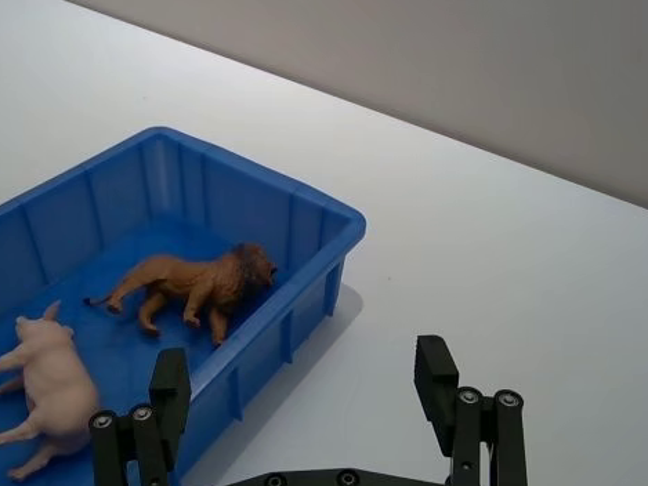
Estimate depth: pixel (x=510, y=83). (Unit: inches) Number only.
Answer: 19.9
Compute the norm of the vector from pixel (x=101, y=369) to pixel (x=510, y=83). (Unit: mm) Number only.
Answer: 420
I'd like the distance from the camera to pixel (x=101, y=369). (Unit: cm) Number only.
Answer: 31.1
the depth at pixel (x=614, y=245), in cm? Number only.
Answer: 44.9
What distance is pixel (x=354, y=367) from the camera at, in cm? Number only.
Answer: 33.4
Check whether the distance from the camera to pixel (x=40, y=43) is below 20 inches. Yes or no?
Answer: No.
